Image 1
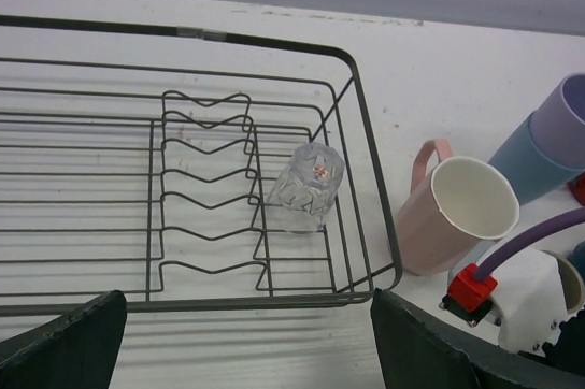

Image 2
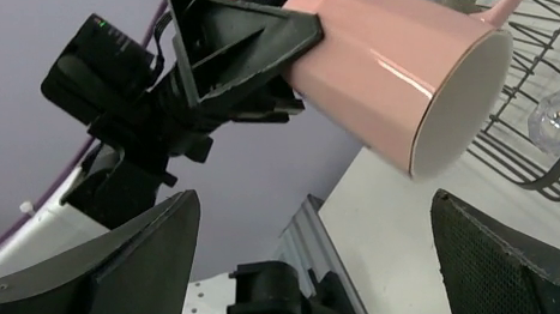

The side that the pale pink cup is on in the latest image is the right.
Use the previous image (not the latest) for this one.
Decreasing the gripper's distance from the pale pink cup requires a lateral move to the right.
